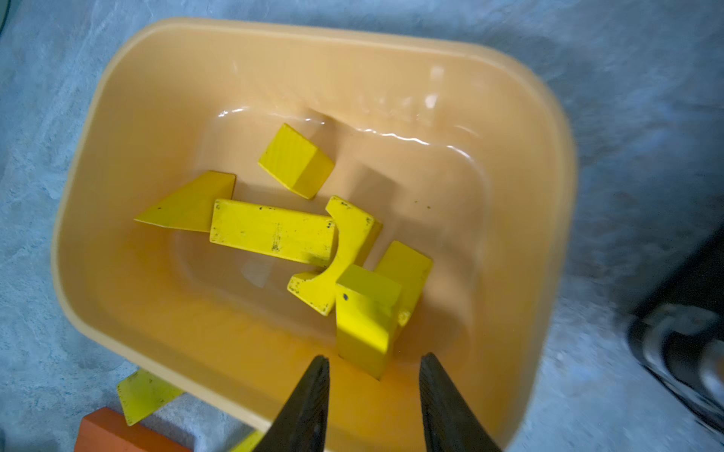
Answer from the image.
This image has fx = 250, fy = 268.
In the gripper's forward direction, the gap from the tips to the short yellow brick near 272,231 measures 0.076 m.
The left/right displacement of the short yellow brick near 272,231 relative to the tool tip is 0.059 m left.
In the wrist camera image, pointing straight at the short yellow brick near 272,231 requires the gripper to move up.
